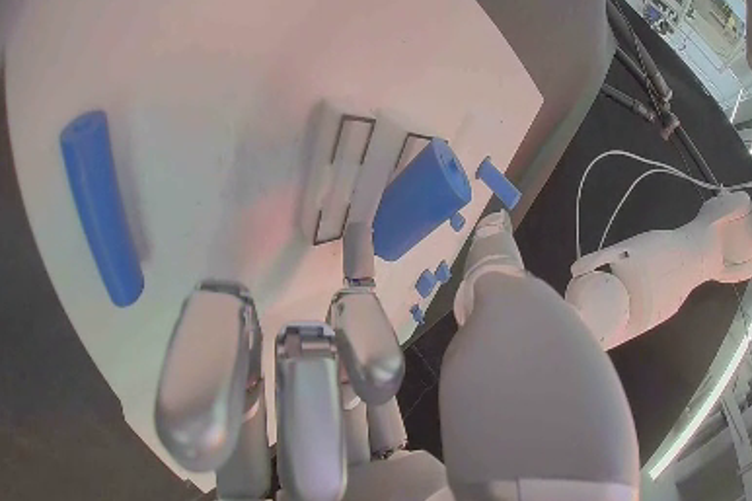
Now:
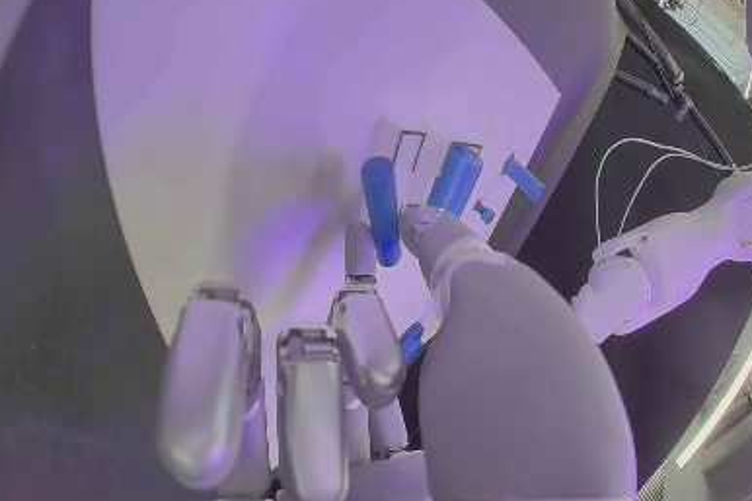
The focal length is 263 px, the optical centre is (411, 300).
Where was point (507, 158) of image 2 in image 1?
[482, 161]
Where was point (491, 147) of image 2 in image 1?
[464, 148]
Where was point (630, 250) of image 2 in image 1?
[610, 266]
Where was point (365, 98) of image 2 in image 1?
[304, 81]
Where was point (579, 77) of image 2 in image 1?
[565, 84]
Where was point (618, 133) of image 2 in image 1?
[603, 146]
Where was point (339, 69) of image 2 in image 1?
[271, 46]
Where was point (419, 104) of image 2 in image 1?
[375, 92]
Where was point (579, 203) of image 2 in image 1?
[559, 215]
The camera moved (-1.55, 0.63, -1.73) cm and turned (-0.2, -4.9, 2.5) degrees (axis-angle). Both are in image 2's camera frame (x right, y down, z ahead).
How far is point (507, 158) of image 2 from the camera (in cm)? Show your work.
In image 1: (482, 161)
Lens distortion: too large to triangulate
Depth ≈ 24.4 cm
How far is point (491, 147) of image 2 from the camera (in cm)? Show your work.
In image 1: (464, 148)
Lens distortion: too large to triangulate
Depth ≈ 21.0 cm
